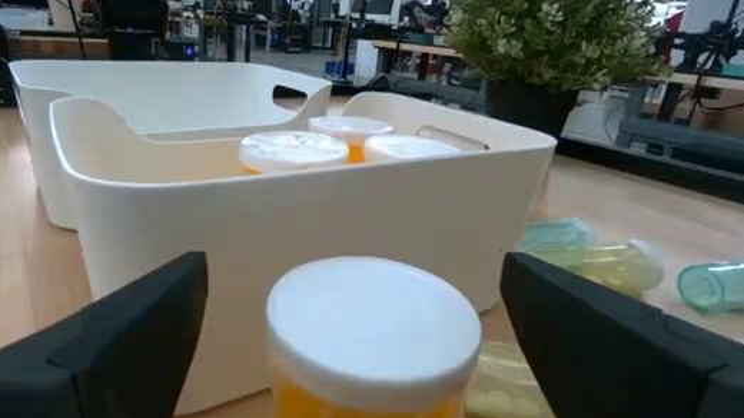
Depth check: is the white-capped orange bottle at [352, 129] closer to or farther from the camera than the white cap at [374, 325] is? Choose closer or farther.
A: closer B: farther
B
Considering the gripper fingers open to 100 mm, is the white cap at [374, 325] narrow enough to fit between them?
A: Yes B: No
A
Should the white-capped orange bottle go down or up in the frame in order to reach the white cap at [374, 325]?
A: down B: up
A
